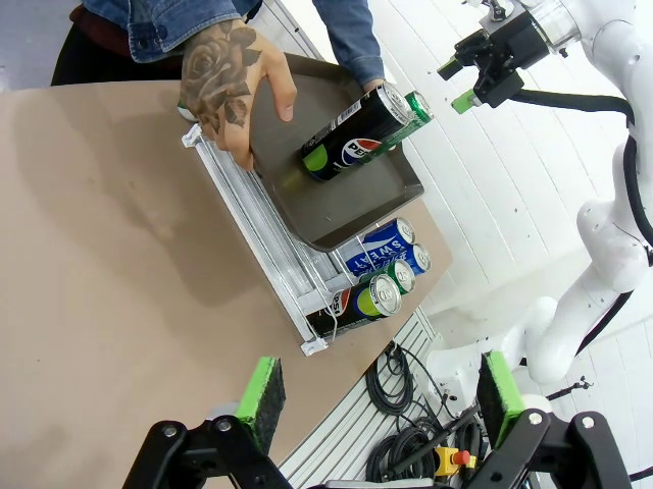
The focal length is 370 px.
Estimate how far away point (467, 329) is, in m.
2.115
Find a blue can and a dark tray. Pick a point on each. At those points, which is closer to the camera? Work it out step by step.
Blue can: pixel (393, 238), depth ~ 58.0 cm
Dark tray: pixel (324, 213), depth ~ 46.7 cm
Depths: 46.7 < 58.0
Closer to the camera: dark tray
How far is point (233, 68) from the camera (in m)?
0.316
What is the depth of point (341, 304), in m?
0.489
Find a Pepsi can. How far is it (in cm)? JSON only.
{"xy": [382, 112], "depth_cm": 40.4}
